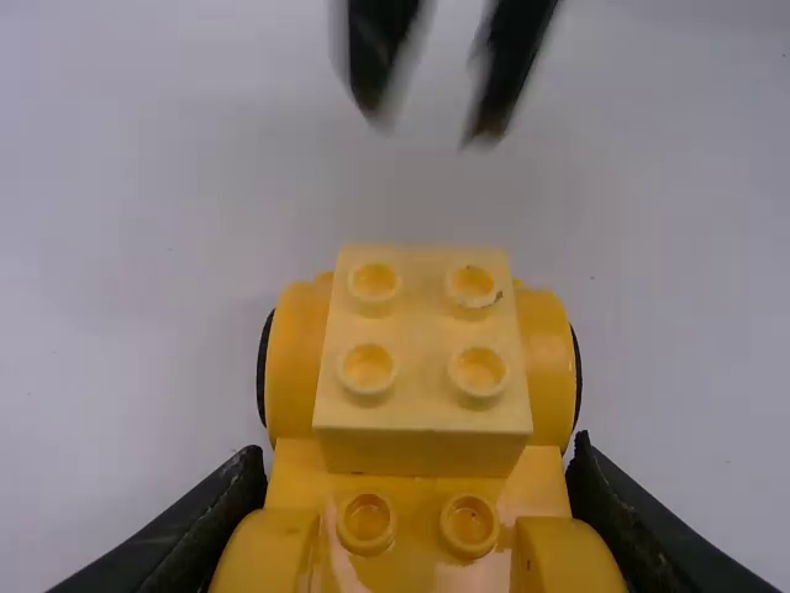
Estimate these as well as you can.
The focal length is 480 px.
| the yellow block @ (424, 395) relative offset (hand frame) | right by 0.002 metres, up by 0.030 metres, back by 0.013 metres |
